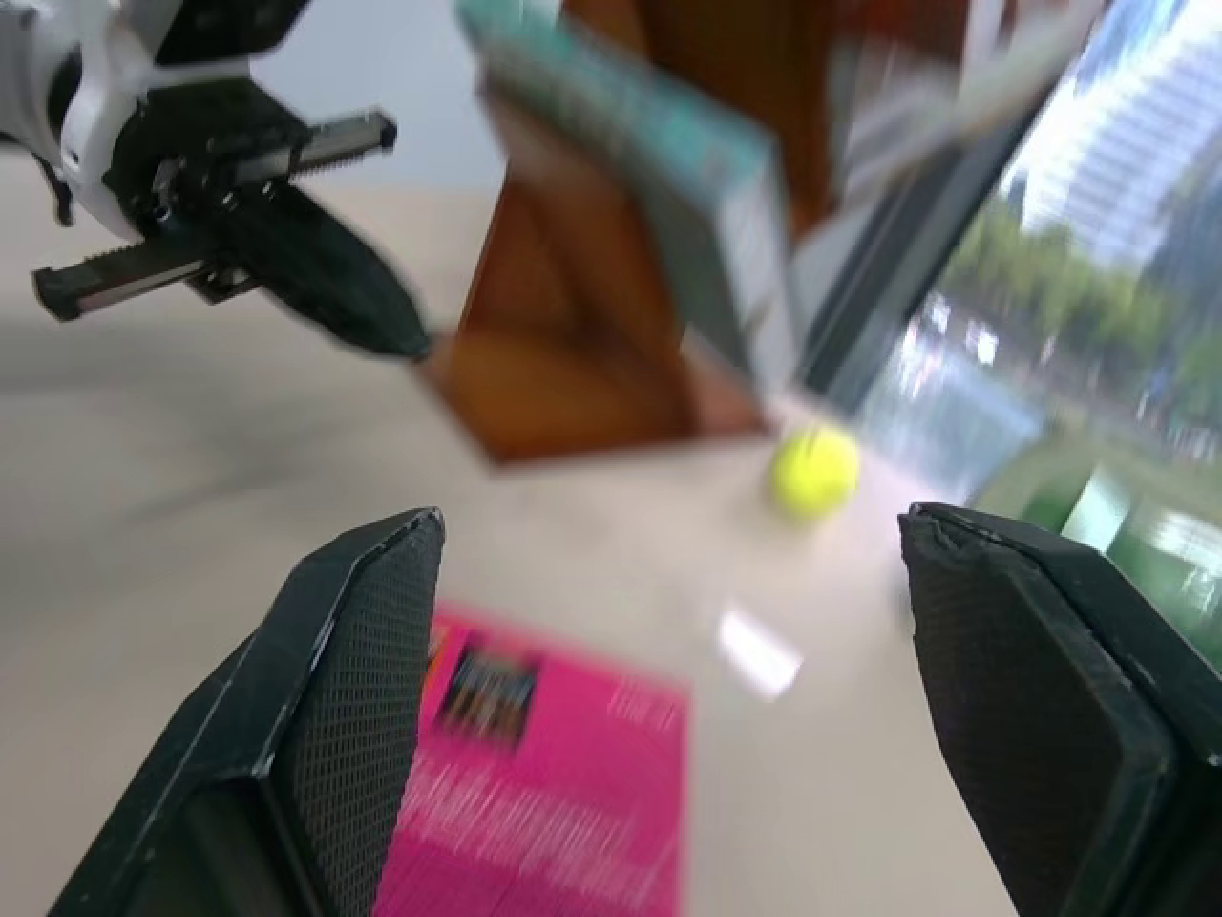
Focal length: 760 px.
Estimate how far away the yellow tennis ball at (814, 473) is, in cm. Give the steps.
Real size ≈ 5.6 cm
Endpoints: (772, 473), (858, 473)
Size in the image = 858 − 772 = 86 px
Depth = focal length × real size ÷ size in the image = 760 × 5.6 ÷ 86 = 49.5 cm
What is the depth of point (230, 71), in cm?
24.4
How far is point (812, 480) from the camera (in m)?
0.487
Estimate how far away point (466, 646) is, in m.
0.274
